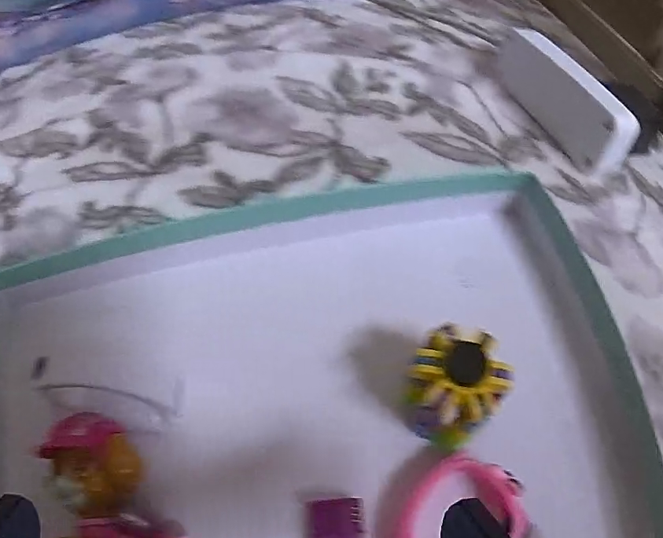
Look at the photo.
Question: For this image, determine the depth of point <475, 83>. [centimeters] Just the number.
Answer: 33.7

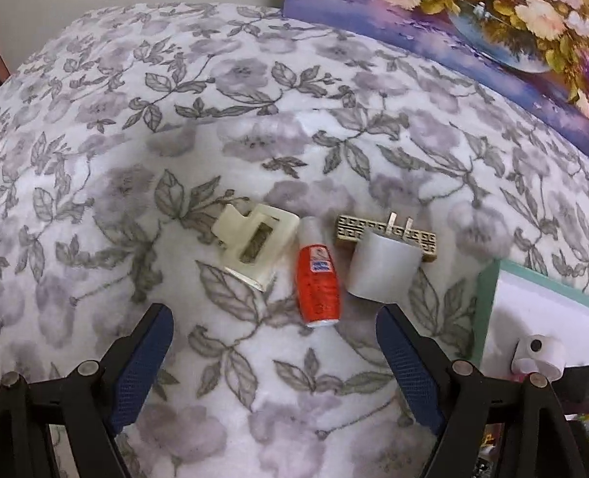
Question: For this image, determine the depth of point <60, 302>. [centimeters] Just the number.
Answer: 18.6

